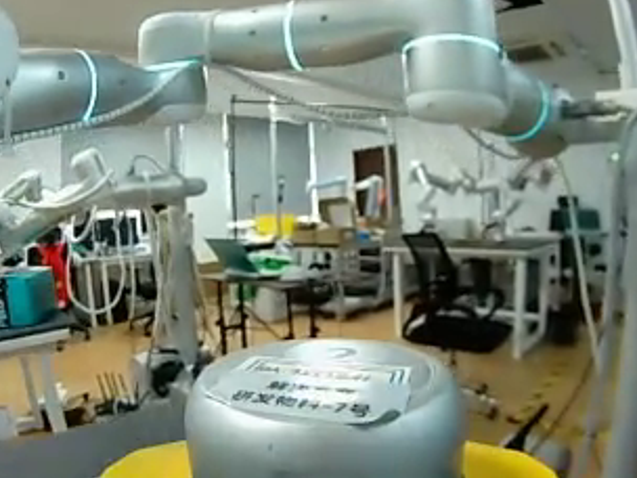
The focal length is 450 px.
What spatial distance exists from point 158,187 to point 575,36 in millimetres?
3755

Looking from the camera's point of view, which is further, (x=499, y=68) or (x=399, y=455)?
(x=499, y=68)

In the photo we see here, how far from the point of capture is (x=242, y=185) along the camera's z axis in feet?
15.662

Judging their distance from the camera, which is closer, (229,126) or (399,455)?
(399,455)

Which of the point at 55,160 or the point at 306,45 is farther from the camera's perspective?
the point at 55,160

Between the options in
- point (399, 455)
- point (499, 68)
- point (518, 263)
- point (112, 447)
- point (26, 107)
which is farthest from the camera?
point (518, 263)

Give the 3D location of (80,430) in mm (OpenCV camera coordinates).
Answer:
(-322, 252, 493)

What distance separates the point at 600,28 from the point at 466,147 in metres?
1.900

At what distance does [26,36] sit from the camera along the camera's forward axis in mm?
2755

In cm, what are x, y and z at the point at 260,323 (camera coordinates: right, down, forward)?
(-49.0, 71.6, 368.9)

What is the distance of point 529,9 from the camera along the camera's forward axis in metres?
2.948

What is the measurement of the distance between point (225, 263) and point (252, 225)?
2241 mm

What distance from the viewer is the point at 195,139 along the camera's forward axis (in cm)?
464.1

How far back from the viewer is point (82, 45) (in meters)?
3.206

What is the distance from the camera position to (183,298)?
6.918 feet

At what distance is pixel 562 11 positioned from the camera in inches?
113.31

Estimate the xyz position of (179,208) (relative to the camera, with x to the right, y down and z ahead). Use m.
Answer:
(-0.676, -0.150, 2.080)

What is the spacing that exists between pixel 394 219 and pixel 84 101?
5.102 meters

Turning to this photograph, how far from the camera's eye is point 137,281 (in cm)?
406.8

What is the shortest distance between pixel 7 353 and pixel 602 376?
1.494 metres

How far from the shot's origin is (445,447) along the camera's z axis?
0.210ft

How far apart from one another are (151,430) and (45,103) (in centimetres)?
41.3

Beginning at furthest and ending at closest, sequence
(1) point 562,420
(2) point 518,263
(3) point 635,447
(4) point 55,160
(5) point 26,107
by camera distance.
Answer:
1. (4) point 55,160
2. (2) point 518,263
3. (1) point 562,420
4. (3) point 635,447
5. (5) point 26,107
